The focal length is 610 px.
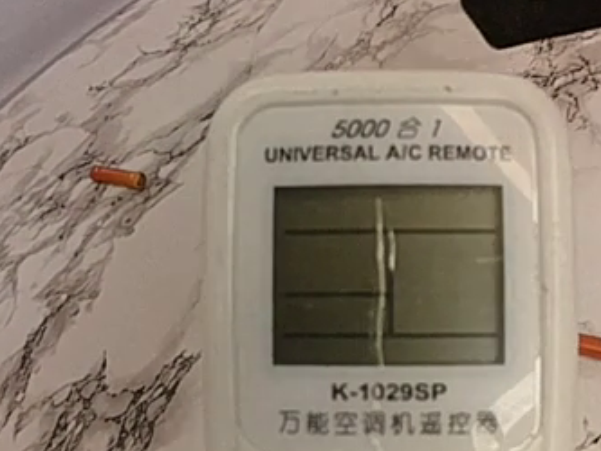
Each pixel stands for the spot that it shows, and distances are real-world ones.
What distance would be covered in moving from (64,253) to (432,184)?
0.346 metres

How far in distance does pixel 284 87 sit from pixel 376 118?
0.013 m

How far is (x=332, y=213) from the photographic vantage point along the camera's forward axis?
75 mm

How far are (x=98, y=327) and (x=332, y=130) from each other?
0.972 ft

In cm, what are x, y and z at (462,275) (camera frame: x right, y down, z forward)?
(2.0, 0.6, 7.2)

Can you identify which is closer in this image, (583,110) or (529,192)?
(529,192)

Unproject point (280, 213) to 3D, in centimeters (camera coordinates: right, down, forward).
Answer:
(-0.2, -0.1, 7.6)

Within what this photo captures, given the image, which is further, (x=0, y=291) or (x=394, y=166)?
(x=0, y=291)

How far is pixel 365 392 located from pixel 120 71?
45.9cm

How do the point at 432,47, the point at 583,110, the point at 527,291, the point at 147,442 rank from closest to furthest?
the point at 527,291, the point at 147,442, the point at 583,110, the point at 432,47

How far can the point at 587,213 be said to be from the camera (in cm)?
31.9

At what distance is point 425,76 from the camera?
76 mm

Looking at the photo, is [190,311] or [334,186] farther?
[190,311]

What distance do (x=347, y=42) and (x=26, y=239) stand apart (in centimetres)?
26.8

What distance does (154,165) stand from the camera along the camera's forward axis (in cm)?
40.3

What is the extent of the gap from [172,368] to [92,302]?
0.239 feet

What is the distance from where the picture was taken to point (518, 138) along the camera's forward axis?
0.241 ft

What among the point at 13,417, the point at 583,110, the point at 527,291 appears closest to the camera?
the point at 527,291

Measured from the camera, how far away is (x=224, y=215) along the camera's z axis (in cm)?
7.7

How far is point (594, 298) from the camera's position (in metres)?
0.289

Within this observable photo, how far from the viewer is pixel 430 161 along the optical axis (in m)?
0.075

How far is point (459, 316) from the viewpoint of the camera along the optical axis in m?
0.071

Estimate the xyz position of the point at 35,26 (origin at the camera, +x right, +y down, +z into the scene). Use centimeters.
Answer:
(-24.6, -18.5, 51.0)
